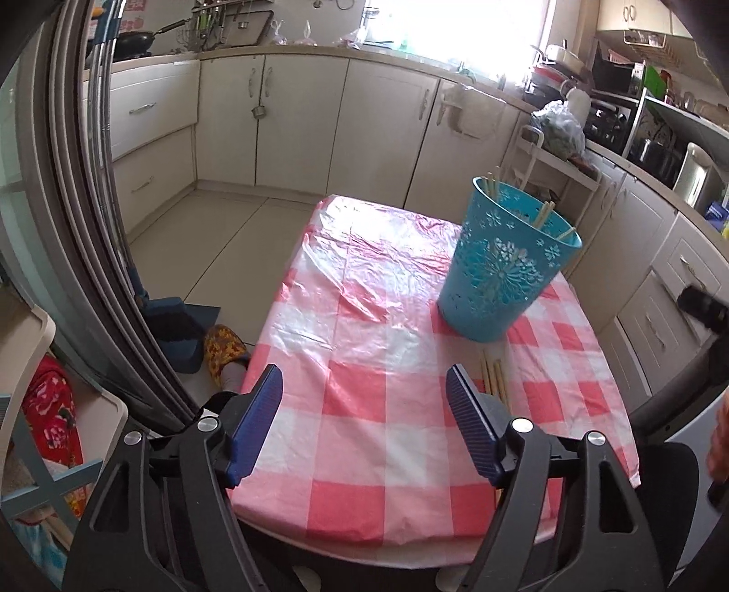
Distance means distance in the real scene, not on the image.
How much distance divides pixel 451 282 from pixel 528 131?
3.662ft

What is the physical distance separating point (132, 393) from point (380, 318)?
0.674 m

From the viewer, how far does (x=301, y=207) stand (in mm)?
1446

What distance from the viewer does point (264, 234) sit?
1222 millimetres

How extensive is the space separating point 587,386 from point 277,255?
1132mm

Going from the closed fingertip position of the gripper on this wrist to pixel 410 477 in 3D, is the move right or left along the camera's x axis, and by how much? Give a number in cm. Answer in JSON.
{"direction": "right", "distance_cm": 4.3}

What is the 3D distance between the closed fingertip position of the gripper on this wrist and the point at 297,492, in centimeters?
14.6

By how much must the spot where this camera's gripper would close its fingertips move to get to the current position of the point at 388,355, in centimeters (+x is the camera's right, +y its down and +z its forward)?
(3.0, 3.3, 18.1)

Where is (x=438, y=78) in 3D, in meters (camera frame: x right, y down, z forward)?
(0.343, -0.970, 0.944)

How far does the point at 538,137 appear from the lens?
855 mm

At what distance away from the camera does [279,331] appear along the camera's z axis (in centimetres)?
29.8

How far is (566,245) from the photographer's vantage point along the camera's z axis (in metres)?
0.224

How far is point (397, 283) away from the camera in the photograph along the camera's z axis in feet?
1.335

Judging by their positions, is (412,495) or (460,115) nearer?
(412,495)

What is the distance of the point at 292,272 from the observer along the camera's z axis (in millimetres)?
370

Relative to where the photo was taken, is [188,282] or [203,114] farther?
[203,114]

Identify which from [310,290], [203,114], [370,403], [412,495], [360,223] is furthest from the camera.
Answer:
[203,114]

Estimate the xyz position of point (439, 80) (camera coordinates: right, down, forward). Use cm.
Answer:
(34.5, -96.1, 95.1)

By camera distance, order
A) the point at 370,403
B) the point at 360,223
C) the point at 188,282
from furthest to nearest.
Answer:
the point at 188,282
the point at 360,223
the point at 370,403

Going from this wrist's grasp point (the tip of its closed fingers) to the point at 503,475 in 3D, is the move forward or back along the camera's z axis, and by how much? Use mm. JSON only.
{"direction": "back", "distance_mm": 73}

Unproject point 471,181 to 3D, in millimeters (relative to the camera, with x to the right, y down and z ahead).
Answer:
(544, -569, 1247)

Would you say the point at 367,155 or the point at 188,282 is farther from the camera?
the point at 367,155

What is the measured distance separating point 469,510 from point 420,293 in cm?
29.4

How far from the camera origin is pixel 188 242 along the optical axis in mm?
1087

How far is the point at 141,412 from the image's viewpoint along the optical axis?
0.538 meters

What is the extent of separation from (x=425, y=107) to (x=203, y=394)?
55.39 inches

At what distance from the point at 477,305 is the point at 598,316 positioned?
3.372 ft
